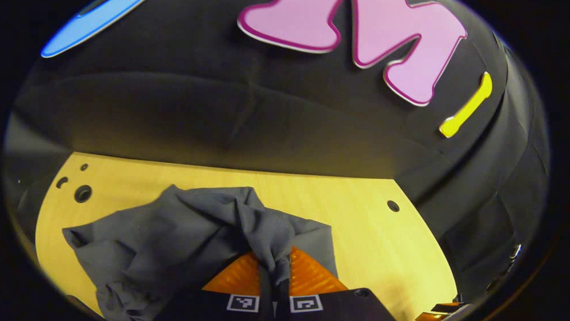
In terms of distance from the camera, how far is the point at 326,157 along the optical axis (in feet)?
1.251

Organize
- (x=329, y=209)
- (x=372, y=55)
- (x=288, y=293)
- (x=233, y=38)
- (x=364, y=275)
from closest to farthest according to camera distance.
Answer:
(x=288, y=293) < (x=233, y=38) < (x=372, y=55) < (x=364, y=275) < (x=329, y=209)

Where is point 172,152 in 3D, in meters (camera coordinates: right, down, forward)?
(-0.218, -0.019, 0.309)

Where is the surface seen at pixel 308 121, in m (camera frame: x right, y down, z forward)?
(0.036, -0.068, 0.276)

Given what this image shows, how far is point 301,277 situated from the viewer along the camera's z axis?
9.1cm

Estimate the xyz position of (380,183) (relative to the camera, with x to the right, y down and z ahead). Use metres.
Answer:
(0.342, 0.090, 0.584)

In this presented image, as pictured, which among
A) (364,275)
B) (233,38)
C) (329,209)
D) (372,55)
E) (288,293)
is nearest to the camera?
(288,293)

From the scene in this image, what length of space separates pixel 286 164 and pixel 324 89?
21.3 cm

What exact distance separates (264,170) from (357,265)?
0.310m

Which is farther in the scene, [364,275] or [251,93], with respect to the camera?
[364,275]

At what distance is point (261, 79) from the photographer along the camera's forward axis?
0.654ft

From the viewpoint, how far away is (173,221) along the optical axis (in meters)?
0.245

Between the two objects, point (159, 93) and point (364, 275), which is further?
point (364, 275)

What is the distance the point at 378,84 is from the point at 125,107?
1.216 ft

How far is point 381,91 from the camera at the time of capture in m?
0.227

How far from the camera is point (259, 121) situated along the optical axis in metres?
0.264

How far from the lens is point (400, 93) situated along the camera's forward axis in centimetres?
22.4

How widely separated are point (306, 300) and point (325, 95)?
9.75 inches

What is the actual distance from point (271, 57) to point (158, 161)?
335mm

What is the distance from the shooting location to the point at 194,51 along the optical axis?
0.149 metres

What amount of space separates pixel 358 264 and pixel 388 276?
9.2 centimetres

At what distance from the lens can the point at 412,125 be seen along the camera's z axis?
0.994 feet
